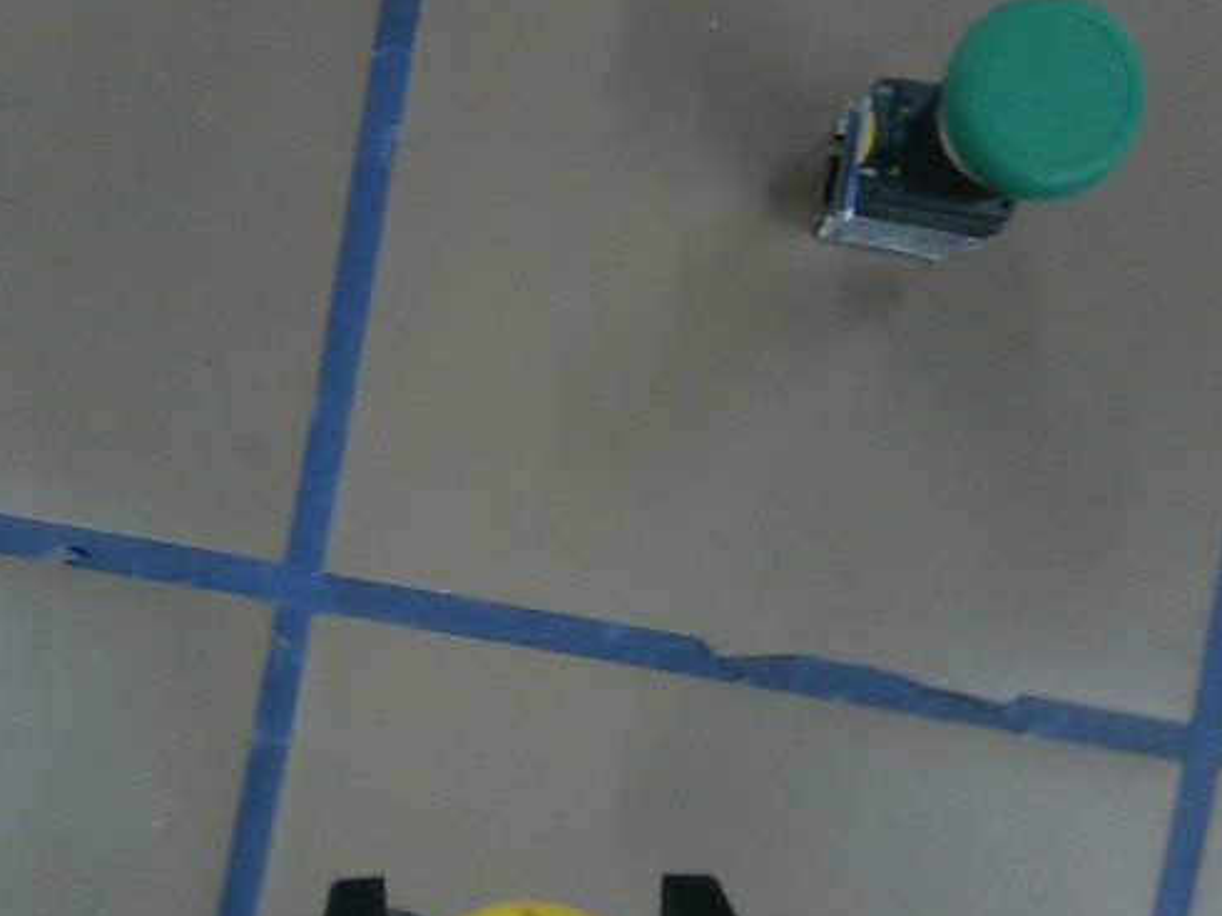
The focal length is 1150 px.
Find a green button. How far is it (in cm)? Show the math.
Position in the image: (1041, 100)
Opposite edges: (942, 97), (1143, 97)
Size in pixels = 1143 − 942 = 201 px
True size ≈ 3.8 cm
Depth = focal length × true size / size in pixels = 1150 × 3.8 / 201 = 21.7 cm
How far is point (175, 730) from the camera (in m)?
0.28
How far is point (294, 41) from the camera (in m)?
0.28
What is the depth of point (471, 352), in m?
0.28
